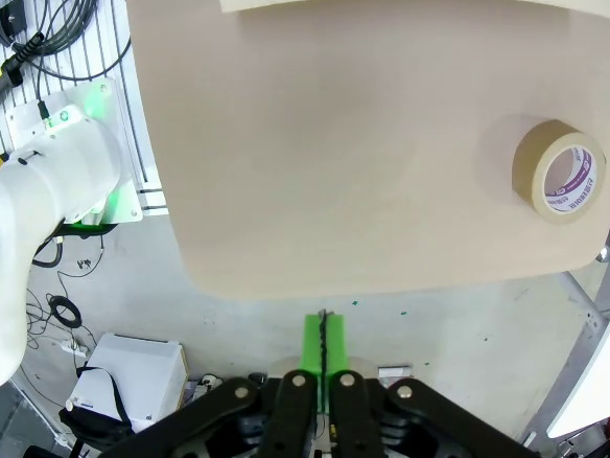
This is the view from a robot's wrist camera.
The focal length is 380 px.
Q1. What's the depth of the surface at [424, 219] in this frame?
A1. Depth: 41.6 cm.

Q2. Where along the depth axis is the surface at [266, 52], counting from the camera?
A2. Maybe 33.3 cm.

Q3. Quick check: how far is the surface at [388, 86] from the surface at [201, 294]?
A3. 146.3 cm

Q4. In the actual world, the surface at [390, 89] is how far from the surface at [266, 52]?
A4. Somewhere around 12.6 cm.

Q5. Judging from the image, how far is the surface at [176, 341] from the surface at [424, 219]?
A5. They're about 169.0 cm apart.

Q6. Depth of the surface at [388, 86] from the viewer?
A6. It's roughly 34.7 cm from the lens.

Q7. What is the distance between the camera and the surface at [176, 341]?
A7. About 178.3 cm.

